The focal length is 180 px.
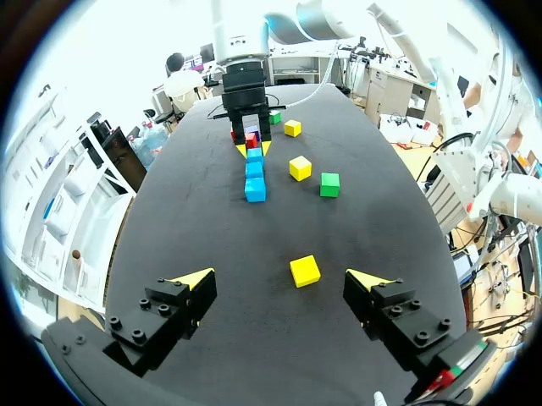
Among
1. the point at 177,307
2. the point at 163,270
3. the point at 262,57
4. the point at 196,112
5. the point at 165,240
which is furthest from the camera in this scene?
the point at 196,112

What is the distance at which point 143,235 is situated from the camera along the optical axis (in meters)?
0.284

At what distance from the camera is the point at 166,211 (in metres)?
0.316

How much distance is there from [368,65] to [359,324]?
239.0cm

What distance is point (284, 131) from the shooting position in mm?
441

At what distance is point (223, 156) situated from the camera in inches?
15.66

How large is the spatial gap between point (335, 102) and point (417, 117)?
2.115m

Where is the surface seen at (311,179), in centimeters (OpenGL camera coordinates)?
(6.0, 5.1, -33.1)

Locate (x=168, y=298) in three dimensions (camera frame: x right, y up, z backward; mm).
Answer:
(-50, -41, -61)

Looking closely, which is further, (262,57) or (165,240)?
(165,240)

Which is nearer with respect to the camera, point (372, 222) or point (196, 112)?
point (372, 222)

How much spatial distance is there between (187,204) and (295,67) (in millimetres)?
2864

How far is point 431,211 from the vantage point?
262mm

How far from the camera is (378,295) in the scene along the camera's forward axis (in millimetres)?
64

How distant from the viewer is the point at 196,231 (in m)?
0.283

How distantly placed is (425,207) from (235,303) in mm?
381

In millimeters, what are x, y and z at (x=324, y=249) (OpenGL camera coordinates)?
(66, -63, -248)

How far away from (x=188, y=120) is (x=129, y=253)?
546 millimetres

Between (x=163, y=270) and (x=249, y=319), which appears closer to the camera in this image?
(x=249, y=319)

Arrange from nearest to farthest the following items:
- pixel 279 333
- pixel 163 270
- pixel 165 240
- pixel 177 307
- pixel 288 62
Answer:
pixel 177 307
pixel 279 333
pixel 163 270
pixel 165 240
pixel 288 62

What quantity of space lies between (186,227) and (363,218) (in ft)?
1.008

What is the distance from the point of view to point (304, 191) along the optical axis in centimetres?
31.5

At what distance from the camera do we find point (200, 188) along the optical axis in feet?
1.129
